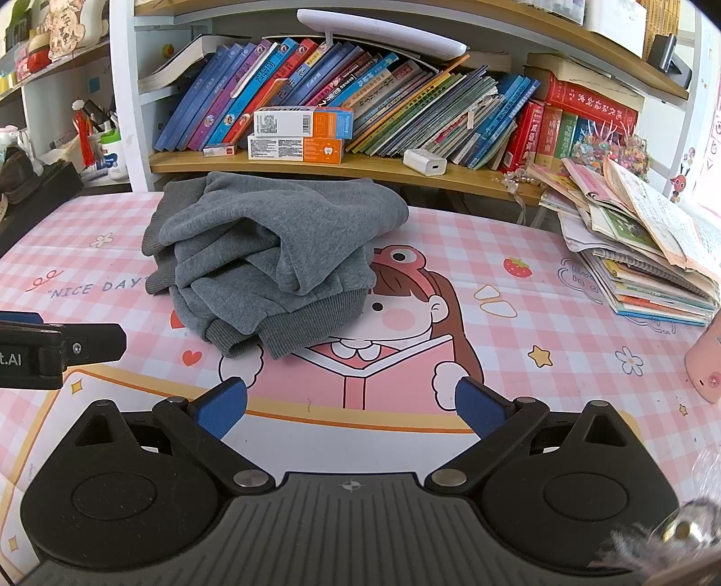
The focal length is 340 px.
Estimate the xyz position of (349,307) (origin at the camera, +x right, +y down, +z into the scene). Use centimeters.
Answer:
(0.0, 0.5, 26.4)

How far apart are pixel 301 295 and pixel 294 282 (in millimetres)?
11

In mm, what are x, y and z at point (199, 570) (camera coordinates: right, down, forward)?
(-21, 38, 32)

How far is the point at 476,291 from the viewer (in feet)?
1.06

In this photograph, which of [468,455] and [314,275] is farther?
[314,275]

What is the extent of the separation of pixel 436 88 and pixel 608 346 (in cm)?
42.2

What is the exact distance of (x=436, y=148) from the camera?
483mm

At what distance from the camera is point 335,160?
46.2 centimetres

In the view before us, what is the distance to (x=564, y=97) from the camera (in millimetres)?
397

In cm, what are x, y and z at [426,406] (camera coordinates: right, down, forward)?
(5.4, 7.4, 22.4)

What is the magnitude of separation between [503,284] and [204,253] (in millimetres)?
295

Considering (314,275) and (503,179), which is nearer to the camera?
(314,275)

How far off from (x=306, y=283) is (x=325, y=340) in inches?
2.36

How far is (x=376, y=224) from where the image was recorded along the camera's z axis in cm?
28.1

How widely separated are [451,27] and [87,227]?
67.6cm

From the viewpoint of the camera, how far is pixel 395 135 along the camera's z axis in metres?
0.47

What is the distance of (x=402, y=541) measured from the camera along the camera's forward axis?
4.1cm

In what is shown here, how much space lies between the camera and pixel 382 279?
12.97 inches

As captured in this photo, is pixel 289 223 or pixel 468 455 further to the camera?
pixel 289 223

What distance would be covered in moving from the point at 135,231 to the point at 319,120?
0.974 feet

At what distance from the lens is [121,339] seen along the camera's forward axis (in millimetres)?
140

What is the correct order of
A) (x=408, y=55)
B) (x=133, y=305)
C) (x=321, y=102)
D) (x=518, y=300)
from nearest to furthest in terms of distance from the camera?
(x=133, y=305) → (x=518, y=300) → (x=408, y=55) → (x=321, y=102)

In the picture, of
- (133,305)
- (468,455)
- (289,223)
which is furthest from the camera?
(133,305)
